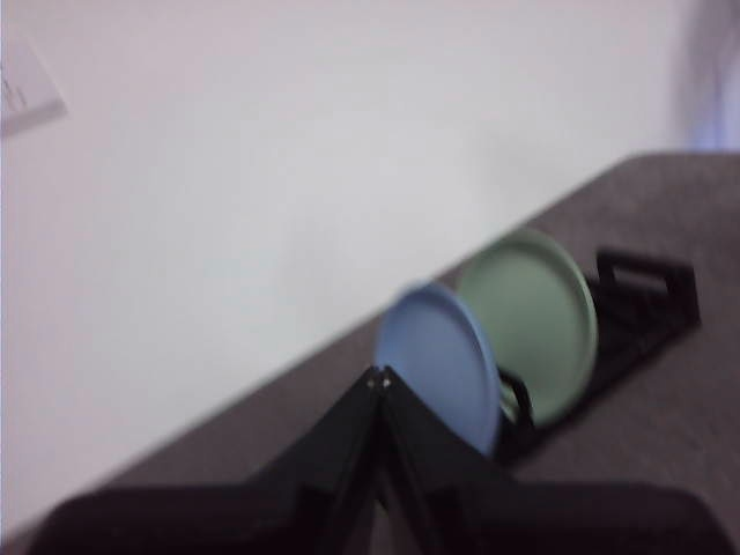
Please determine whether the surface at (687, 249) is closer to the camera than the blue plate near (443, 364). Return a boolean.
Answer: False
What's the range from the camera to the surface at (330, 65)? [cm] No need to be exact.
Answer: 76 centimeters.
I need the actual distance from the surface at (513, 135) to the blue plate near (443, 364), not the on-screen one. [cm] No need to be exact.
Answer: 59 centimeters.
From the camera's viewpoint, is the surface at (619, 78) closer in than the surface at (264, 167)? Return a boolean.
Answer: False
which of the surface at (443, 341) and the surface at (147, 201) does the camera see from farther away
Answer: The surface at (147, 201).
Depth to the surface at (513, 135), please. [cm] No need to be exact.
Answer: 96 centimeters.
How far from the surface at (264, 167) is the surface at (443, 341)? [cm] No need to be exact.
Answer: 39 centimeters.
